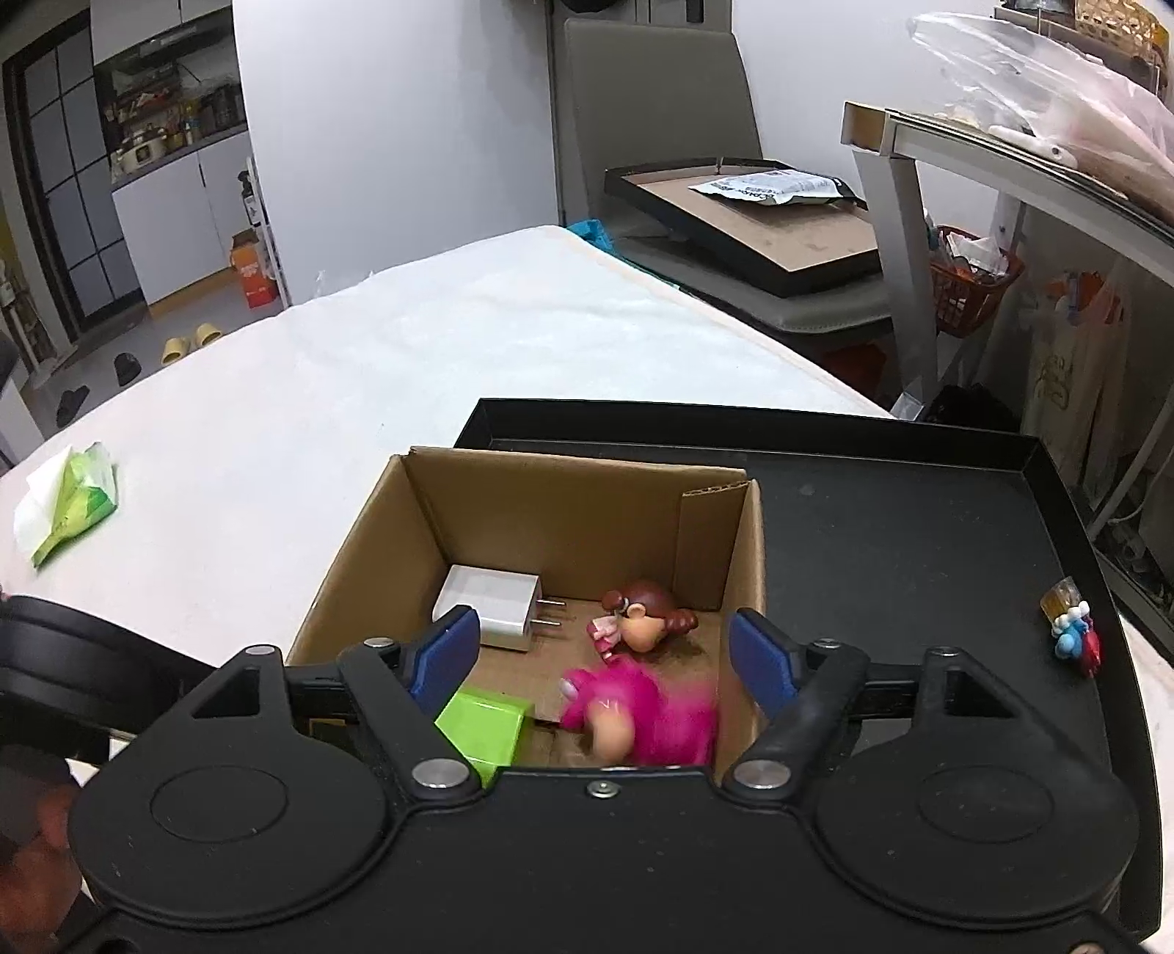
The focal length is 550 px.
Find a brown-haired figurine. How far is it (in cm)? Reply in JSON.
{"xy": [646, 614], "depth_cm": 22.9}
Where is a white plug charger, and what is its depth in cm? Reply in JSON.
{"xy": [507, 601], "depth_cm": 24.7}
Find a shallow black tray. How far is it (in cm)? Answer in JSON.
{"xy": [907, 538], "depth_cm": 29.2}
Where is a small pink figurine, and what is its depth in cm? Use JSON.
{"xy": [642, 723], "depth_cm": 18.4}
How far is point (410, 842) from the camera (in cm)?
4.4
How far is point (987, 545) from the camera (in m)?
0.281
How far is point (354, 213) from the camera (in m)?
1.302
